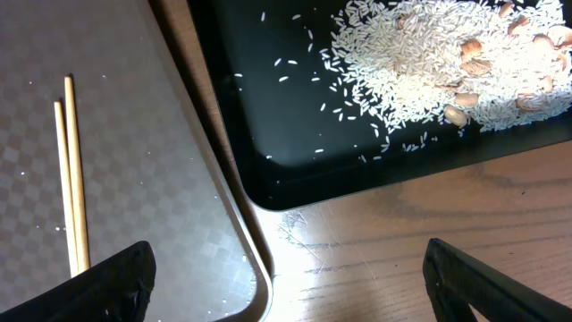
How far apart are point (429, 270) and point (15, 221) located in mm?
331

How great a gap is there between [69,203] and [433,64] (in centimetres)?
32.3

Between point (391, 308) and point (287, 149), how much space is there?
0.580ft

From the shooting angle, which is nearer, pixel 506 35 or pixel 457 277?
pixel 457 277

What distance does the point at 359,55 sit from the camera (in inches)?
8.75

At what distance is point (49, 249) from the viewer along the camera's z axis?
262 mm

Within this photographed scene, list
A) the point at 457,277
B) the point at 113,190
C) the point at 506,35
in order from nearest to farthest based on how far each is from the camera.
the point at 457,277
the point at 506,35
the point at 113,190

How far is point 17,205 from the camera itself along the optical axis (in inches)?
10.02

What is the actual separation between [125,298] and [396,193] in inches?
8.50

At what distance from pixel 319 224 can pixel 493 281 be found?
189 mm

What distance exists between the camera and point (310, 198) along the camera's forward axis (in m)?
0.216

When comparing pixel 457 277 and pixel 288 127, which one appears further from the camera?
pixel 288 127

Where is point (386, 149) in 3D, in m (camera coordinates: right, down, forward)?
(0.084, -0.008, 0.236)

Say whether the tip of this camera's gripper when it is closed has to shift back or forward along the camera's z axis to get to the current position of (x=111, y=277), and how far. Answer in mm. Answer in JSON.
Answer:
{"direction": "back", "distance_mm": 20}

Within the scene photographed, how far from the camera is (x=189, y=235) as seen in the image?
25.5 cm

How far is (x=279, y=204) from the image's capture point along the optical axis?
0.216 m

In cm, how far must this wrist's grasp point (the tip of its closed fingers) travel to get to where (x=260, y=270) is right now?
17.0

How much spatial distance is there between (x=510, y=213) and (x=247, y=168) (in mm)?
227

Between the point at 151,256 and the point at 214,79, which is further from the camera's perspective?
the point at 214,79

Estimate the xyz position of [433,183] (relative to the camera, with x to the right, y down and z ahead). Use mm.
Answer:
(127, 20, 243)

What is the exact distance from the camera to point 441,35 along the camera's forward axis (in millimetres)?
215

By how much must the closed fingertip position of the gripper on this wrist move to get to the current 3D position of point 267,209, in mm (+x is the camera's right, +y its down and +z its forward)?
(-11, 1, 111)

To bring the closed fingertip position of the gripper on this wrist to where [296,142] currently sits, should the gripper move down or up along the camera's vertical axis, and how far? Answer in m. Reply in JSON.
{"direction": "up", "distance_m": 0.049}

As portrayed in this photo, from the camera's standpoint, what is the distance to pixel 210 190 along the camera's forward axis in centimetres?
24.7

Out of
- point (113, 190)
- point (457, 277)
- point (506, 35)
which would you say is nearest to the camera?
point (457, 277)

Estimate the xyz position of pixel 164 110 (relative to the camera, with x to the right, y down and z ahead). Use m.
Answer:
(-0.097, -0.040, 0.235)

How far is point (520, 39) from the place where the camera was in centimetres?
21.5
